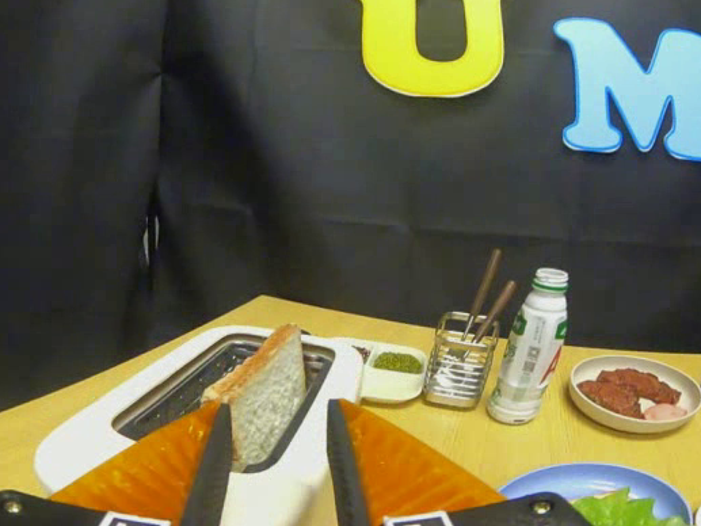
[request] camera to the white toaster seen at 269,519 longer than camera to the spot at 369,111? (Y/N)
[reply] N
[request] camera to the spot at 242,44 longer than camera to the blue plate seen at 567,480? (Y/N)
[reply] Y
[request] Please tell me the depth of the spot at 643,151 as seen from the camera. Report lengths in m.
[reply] Maybe 0.656 metres.
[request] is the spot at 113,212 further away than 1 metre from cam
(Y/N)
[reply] N
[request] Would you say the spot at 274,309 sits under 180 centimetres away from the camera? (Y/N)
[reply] Y
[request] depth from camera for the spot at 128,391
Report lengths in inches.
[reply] The camera is 8.2 inches from the spot at 128,391.
